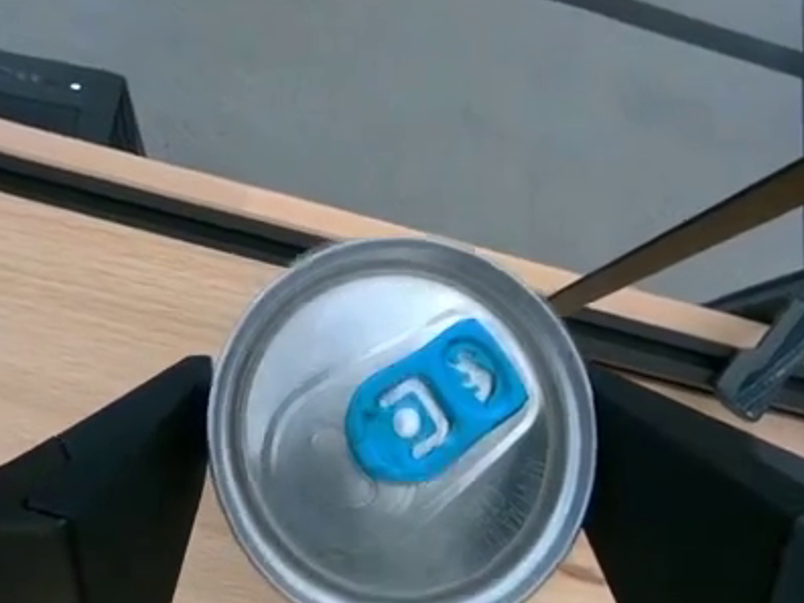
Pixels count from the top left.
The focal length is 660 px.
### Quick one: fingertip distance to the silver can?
Close to 0.7 inches.

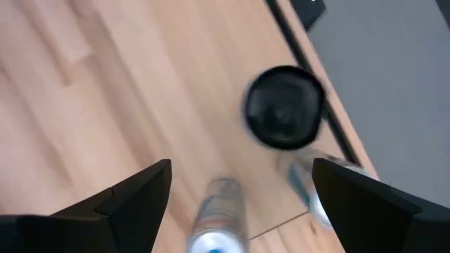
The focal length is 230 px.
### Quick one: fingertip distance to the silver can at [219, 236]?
Close to 3.8 inches.

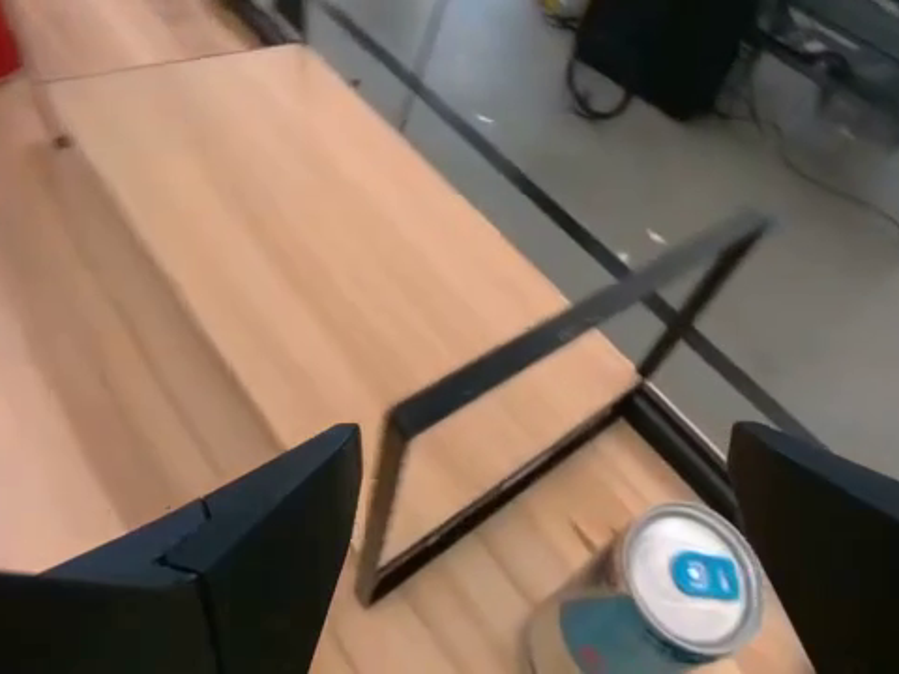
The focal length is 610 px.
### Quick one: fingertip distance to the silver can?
Close to 4.7 inches.

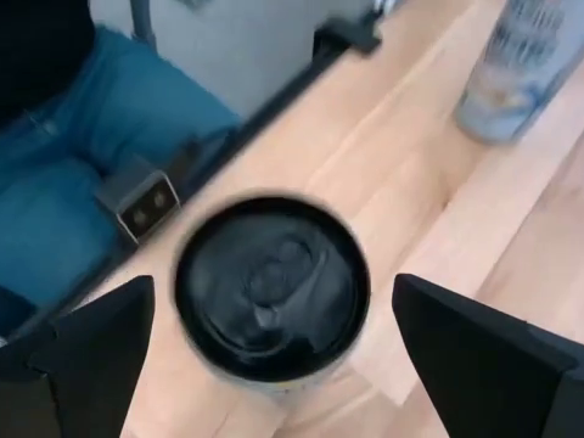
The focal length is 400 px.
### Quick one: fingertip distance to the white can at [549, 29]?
Close to 9.5 inches.

